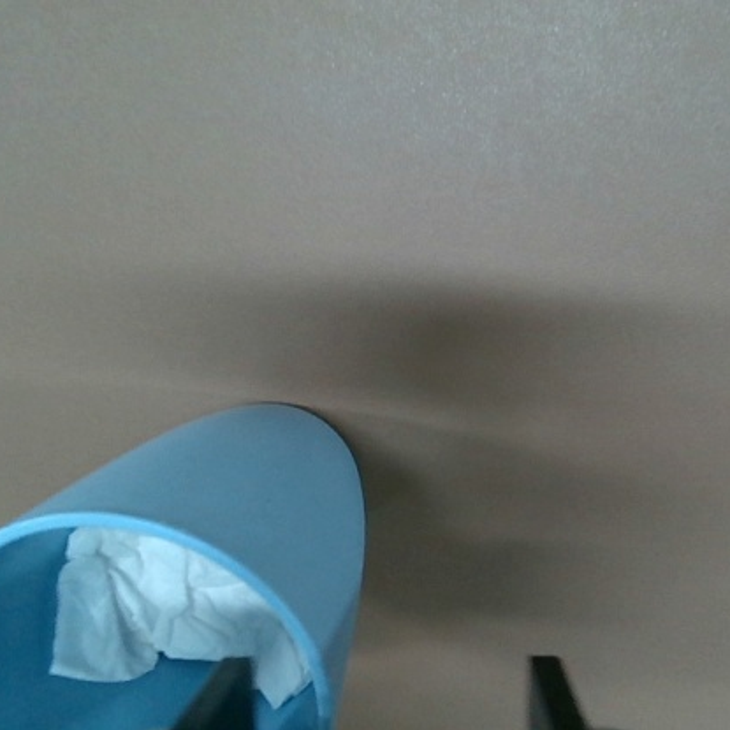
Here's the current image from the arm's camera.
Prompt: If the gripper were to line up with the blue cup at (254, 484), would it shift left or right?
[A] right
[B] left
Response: [B]

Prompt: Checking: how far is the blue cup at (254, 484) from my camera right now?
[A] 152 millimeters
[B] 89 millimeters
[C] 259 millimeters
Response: [A]

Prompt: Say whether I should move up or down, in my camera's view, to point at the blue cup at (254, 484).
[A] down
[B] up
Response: [B]

